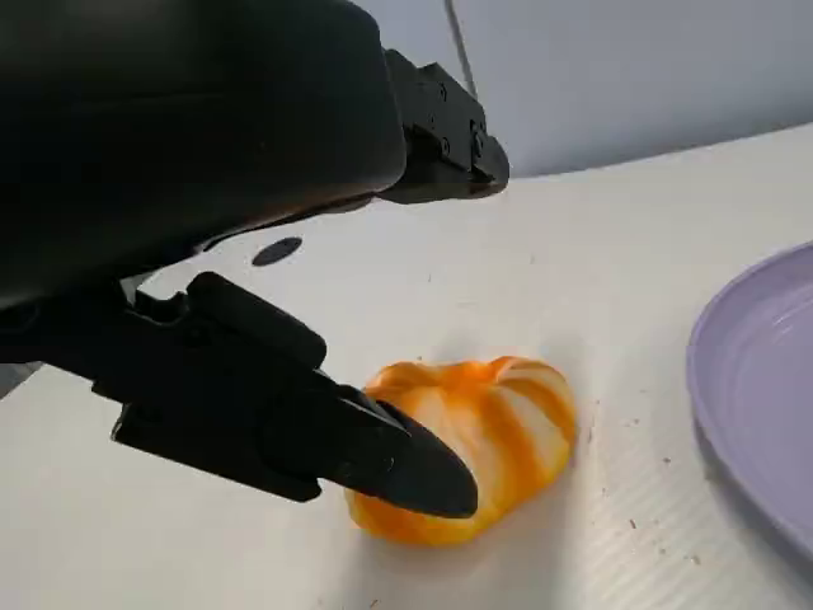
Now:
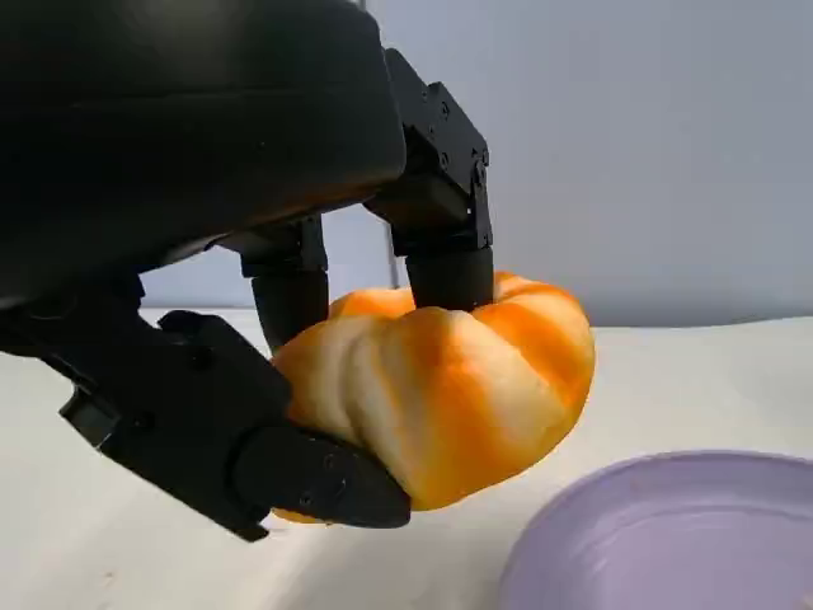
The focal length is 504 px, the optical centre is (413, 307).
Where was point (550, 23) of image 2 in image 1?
out of view
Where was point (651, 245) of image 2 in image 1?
[778, 47]
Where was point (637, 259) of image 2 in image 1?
[761, 68]
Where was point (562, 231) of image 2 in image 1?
[670, 58]
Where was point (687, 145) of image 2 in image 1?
out of view
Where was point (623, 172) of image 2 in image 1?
out of view
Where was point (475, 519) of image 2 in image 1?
[643, 344]
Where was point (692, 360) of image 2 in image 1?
out of view
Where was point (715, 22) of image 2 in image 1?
out of view
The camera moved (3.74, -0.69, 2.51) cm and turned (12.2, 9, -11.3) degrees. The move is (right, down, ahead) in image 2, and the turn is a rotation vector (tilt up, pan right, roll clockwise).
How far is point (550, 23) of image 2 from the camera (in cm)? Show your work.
In image 1: out of view, so can't triangulate
Estimated depth ≈ 35.7 cm
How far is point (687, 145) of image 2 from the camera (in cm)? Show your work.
In image 1: out of view, so can't triangulate
Estimated depth ≈ 36.4 cm
